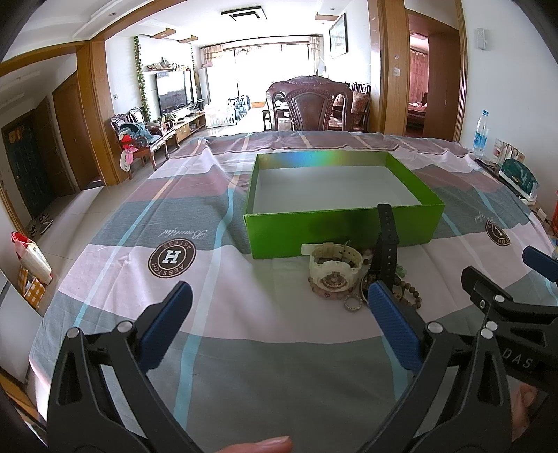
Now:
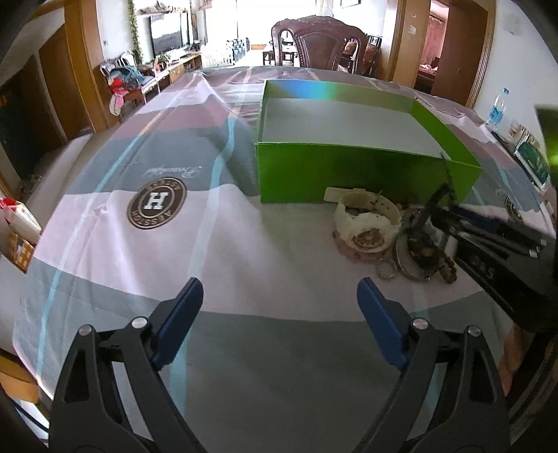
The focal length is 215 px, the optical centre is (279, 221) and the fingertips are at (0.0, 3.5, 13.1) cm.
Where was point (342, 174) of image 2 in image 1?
[317, 232]
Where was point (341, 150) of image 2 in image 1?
[314, 215]
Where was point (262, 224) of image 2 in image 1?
[254, 275]
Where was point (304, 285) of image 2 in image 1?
[284, 317]
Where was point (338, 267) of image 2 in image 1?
[312, 304]
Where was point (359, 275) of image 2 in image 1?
[329, 309]
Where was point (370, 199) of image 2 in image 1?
[338, 250]
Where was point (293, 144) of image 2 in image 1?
[275, 214]
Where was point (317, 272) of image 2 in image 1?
[295, 308]
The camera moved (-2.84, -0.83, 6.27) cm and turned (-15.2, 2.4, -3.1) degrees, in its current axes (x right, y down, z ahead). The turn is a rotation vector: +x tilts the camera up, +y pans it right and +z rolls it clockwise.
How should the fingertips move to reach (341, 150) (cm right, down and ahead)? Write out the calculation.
Match in image 1: (314, 215)
Lens distortion: too large to triangulate
Depth by eye ~ 16.7 cm
Right of the camera ~ 5.2 cm
Down from the camera ~ -5.9 cm
Offset = (right, down, depth) - fingertips = (5.2, -5.9, 16.7) - (0.0, 3.5, 13.1) = (5.2, -9.4, 3.6) cm
Is that point where the fingertips would close? no
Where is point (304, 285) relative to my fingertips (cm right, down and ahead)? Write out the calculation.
Match in image 1: (284, 317)
Lens distortion: small
Without the rotation = (284, 317) rotated by (15.2, -2.4, 3.1) degrees = (272, 254)
Parallax in x = 272 - 304 = -32 px
Pixels from centre = 272 - 279 = -7 px
Depth = (focal length * move right - pixels from centre * move ahead) / parallax = (215 * (-2.84) - (-7) * 6.27) / (-32) = (-610.6 - (-43.89)) / (-32) = -566.71 / (-32) = 17.7 cm
Right of the camera ~ 2.2 cm
Down from the camera ~ 5.5 cm
Offset = (right, down, depth) - fingertips = (2.2, 5.5, 17.7) - (0.0, 3.5, 13.1) = (2.2, 2.0, 4.6) cm
Is that point where the fingertips would close? no
